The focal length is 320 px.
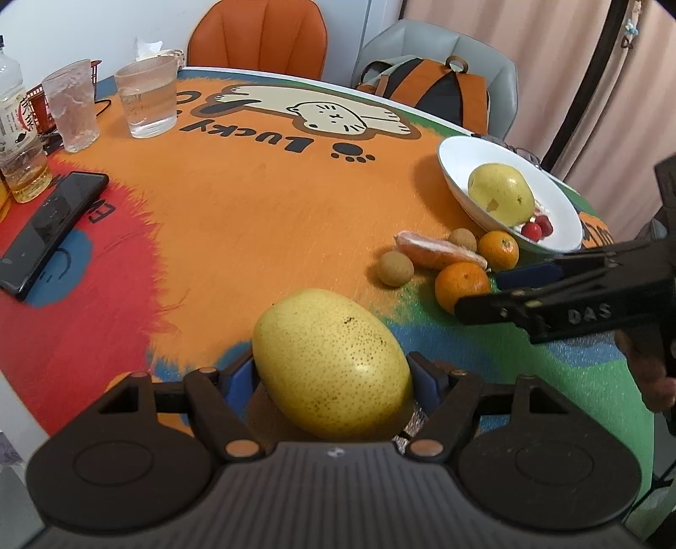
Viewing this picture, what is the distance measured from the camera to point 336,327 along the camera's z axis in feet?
0.39

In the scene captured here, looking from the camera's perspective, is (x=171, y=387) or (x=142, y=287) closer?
(x=171, y=387)

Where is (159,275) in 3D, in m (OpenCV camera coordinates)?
(-0.135, -0.004, 0.216)

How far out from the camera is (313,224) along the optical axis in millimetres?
271

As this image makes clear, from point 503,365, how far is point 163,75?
0.47 m

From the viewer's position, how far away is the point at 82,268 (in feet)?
0.68

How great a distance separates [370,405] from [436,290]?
0.14 metres

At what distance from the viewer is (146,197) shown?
265 mm

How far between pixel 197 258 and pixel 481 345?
233 mm

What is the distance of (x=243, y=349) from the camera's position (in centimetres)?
19.5

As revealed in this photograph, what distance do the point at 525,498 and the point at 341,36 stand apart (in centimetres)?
121.7

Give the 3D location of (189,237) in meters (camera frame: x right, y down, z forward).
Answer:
(-0.122, -0.037, 0.243)

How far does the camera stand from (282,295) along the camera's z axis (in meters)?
0.22

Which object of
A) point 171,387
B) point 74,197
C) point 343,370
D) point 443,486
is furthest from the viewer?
point 74,197

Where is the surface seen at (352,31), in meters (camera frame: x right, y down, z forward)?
(0.063, -0.872, 0.838)

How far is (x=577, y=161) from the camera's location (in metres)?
1.19

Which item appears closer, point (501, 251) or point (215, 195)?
point (501, 251)

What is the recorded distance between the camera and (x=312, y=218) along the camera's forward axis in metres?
0.28

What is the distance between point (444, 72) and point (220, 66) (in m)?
0.73

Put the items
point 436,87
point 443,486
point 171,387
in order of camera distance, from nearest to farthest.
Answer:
point 443,486 → point 171,387 → point 436,87

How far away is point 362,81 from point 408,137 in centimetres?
45.8

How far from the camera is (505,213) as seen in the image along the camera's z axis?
0.28 m

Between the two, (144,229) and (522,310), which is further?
(144,229)
